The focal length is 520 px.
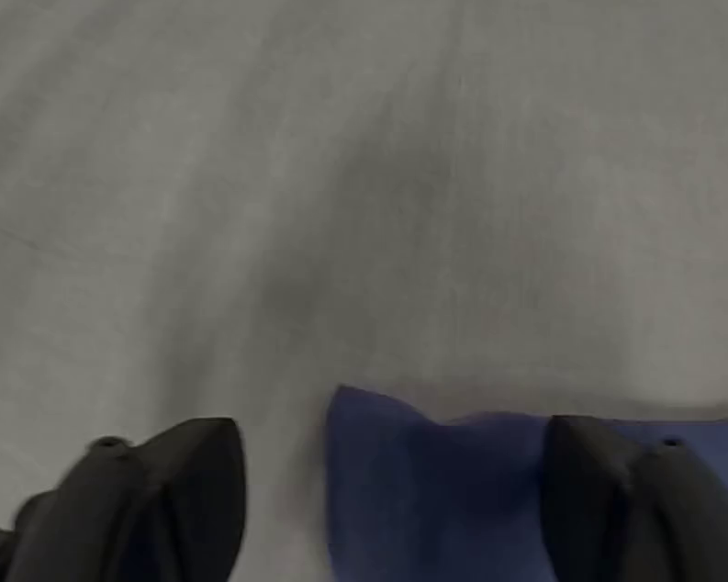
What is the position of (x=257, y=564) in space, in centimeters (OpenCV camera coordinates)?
(-2.7, 6.9, 12.0)

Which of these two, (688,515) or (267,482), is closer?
(688,515)

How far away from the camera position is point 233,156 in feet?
0.532

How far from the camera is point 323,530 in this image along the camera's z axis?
126mm

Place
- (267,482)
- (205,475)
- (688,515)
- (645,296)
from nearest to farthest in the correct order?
(688,515) → (205,475) → (267,482) → (645,296)

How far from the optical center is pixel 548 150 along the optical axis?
0.550 feet

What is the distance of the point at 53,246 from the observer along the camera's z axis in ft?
0.488

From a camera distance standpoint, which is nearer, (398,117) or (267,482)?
(267,482)

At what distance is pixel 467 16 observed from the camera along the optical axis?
19.3cm

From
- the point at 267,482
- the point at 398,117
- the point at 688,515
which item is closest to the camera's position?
the point at 688,515

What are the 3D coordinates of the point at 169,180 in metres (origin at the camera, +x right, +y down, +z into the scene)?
(-0.063, -0.034, 0.158)

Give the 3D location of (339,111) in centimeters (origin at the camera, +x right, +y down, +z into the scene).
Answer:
(-0.9, -6.1, 17.1)

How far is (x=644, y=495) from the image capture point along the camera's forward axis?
0.077m

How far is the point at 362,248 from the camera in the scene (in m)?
0.152

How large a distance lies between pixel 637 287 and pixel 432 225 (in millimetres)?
68

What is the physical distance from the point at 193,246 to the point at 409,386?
0.244ft

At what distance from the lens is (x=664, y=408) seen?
0.136 metres

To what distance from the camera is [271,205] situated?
0.512 feet

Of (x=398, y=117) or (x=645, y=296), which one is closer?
(x=645, y=296)

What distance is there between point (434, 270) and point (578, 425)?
6.1 centimetres

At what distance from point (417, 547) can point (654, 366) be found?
0.085 meters

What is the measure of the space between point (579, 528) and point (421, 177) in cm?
11.1

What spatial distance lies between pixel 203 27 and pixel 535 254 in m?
0.156
